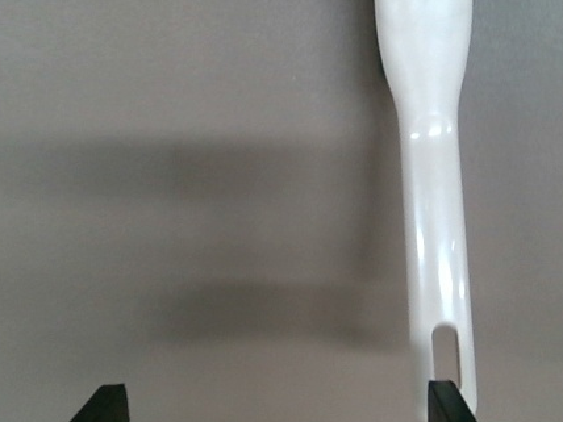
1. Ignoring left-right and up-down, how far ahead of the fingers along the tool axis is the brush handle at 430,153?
I'd say 1.8 inches.
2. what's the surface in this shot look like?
It's a plain, smooth grey surface with some soft shadows on it.
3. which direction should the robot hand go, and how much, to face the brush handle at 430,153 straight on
Jog 2.3 inches to the right and 3.0 inches up.
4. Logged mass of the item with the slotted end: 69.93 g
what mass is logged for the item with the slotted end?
69.93 g
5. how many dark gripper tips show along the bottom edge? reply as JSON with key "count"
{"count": 2}
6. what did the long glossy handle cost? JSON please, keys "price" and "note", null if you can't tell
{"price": null, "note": "can't tell the price from the photo"}
